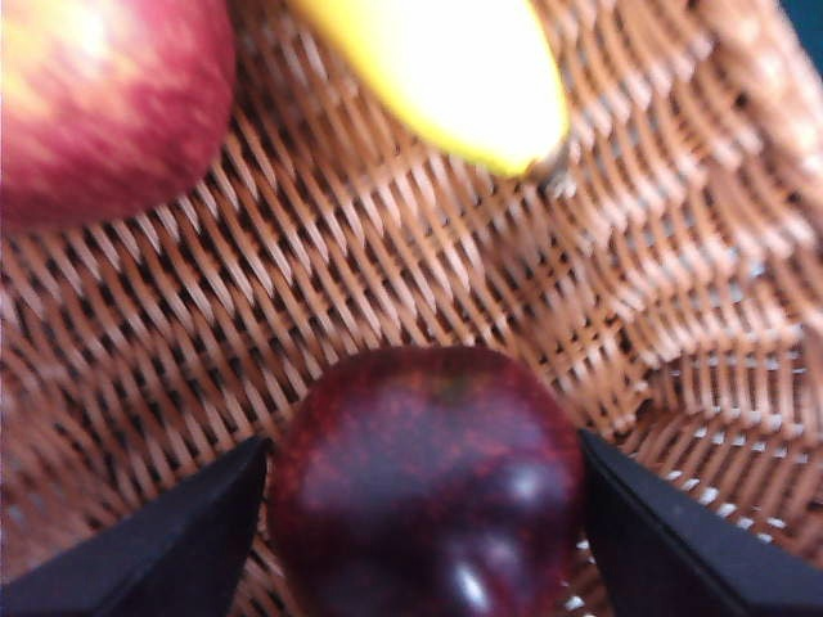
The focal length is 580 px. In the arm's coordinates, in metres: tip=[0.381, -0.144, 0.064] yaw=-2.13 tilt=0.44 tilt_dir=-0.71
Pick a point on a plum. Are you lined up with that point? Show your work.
Plum: pixel (425, 489)
Spot straight below the gripper: (425, 449)
Error right in the picture ~ -0.002 m
Error up in the picture ~ -0.001 m
Picture right, in the arm's axes = (cos(yaw), sin(yaw)) = (cos(-2.13), sin(-2.13)) = (-0.531, -0.848)
Picture up, in the arm's axes = (-sin(yaw), cos(yaw)) = (0.848, -0.531)
Move = error right * picture right + error up * picture up = -0.002 * (-0.531, -0.848) + (-0.001) * (0.848, -0.531) = (0.000, 0.002) m
Goal = tip + move = (0.381, -0.144) + (0.000, 0.002) = (0.381, -0.142) m
Length of the move = sqrt(0.000**2 + 0.002**2) = 0.002 m
Lined up (within 0.02 m)? 0.002 < 0.02, so yes
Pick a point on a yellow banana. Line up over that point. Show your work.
Yellow banana: pixel (450, 71)
Spot straight below the gripper: (425, 449)
Error right in the picture ~ 0.005 m
Error up in the picture ~ 0.075 m
Picture right, in the arm's axes = (cos(yaw), sin(yaw)) = (cos(-2.13), sin(-2.13)) = (-0.531, -0.848)
Picture up, in the arm's axes = (-sin(yaw), cos(yaw)) = (0.848, -0.531)
Move = error right * picture right + error up * picture up = 0.005 * (-0.531, -0.848) + 0.075 * (0.848, -0.531) = (0.061, -0.044) m
Goal = tip + move = (0.381, -0.144) + (0.061, -0.044) = (0.442, -0.188) m
Length of the move = sqrt(0.061**2 + (-0.044)**2) = 0.075 m
Lined up before the move (within 0.02 m)? 0.075 >= 0.02, so no
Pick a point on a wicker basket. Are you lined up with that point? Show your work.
Wicker basket: pixel (387, 270)
Spot straight below the gripper: (425, 449)
Error right in the picture ~ -0.007 m
Error up in the picture ~ 0.042 m
Picture right, in the arm's axes = (cos(yaw), sin(yaw)) = (cos(-2.13), sin(-2.13)) = (-0.531, -0.848)
Picture up, in the arm's axes = (-sin(yaw), cos(yaw)) = (0.848, -0.531)
Move = error right * picture right + error up * picture up = -0.007 * (-0.531, -0.848) + 0.042 * (0.848, -0.531) = (0.039, -0.016) m
Goal = tip + move = (0.381, -0.144) + (0.039, -0.016) = (0.420, -0.160) m
Length of the move = sqrt(0.039**2 + (-0.016)**2) = 0.042 m
Lined up (within 0.02 m)? 0.042 >= 0.02, so no
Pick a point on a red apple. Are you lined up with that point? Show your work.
Red apple: pixel (104, 104)
Spot straight below the gripper: (425, 449)
Error right in the picture ~ -0.050 m
Error up in the picture ~ 0.057 m
Picture right, in the arm's axes = (cos(yaw), sin(yaw)) = (cos(-2.13), sin(-2.13)) = (-0.531, -0.848)
Picture up, in the arm's axes = (-sin(yaw), cos(yaw)) = (0.848, -0.531)
Move = error right * picture right + error up * picture up = -0.050 * (-0.531, -0.848) + 0.057 * (0.848, -0.531) = (0.075, 0.012) m
Goal = tip + move = (0.381, -0.144) + (0.075, 0.012) = (0.456, -0.132) m
Length of the move = sqrt(0.075**2 + 0.012**2) = 0.076 m
Lined up (within 0.02 m)? 0.076 >= 0.02, so no
